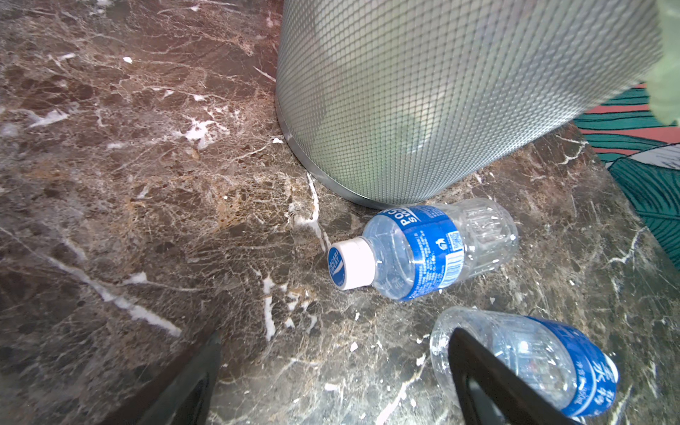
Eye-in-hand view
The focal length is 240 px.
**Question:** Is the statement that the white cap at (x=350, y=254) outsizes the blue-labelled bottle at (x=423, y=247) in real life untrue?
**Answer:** Yes

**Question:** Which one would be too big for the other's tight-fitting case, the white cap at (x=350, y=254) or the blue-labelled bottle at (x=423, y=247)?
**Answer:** The blue-labelled bottle

